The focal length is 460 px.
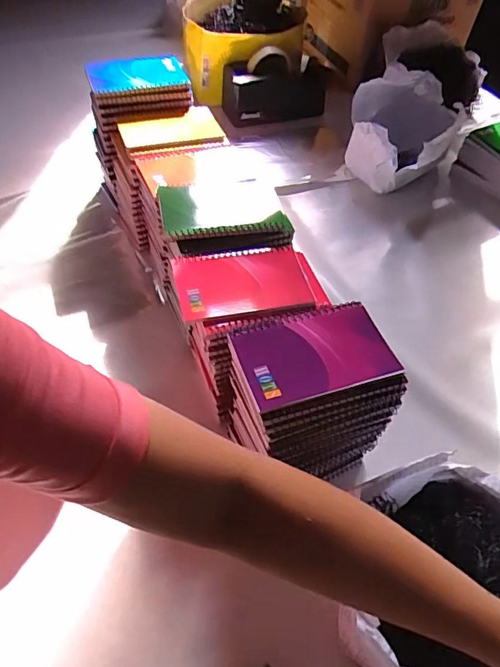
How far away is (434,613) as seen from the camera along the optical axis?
271 mm

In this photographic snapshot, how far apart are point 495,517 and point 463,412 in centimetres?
15.2

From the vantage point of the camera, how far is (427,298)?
0.663 metres

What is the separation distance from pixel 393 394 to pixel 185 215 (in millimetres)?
280

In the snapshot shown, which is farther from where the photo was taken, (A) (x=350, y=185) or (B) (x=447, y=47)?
(B) (x=447, y=47)

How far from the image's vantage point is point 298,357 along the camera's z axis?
39.3 cm

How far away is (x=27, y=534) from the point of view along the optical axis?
0.446 meters

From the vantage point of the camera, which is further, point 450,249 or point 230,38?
point 230,38

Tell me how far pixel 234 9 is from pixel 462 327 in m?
0.714

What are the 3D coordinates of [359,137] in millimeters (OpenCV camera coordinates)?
(186, -332, 787)

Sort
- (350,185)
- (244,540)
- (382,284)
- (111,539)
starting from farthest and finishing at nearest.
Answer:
(350,185) → (382,284) → (111,539) → (244,540)

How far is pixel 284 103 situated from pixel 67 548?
32.63 inches

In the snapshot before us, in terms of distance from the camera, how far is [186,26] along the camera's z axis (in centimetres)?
84.9

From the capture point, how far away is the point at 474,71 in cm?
92.6

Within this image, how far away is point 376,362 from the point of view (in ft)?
1.282

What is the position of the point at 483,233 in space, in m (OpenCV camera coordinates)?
(0.387, -0.165, 0.769)

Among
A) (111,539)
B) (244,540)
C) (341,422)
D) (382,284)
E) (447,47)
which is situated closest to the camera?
(244,540)

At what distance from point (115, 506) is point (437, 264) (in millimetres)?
629

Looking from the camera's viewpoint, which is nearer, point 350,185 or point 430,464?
point 430,464

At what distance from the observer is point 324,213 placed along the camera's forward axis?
79.0cm

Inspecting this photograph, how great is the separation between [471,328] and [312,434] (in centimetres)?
36.1

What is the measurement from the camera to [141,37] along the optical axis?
1.044 metres

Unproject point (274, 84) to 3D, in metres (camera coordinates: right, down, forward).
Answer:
(0.047, -0.467, 0.871)
